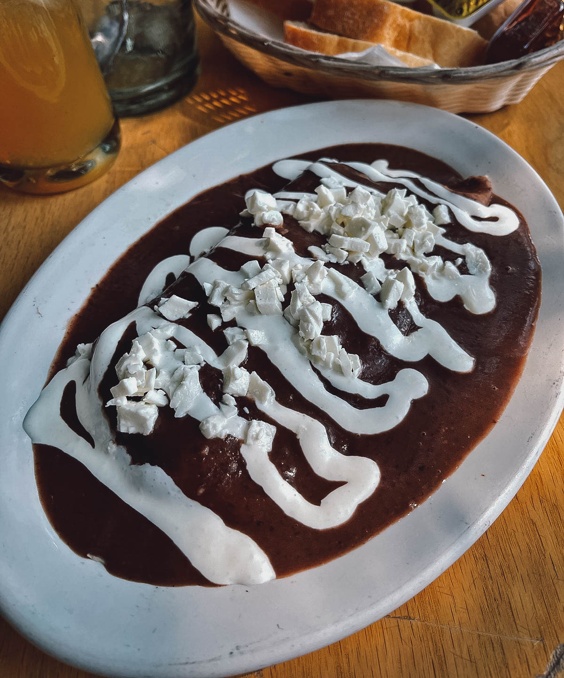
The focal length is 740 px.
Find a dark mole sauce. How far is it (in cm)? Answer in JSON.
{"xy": [224, 462], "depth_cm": 27.1}
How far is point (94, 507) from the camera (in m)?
0.28
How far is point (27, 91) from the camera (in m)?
0.33
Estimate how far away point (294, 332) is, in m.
0.29
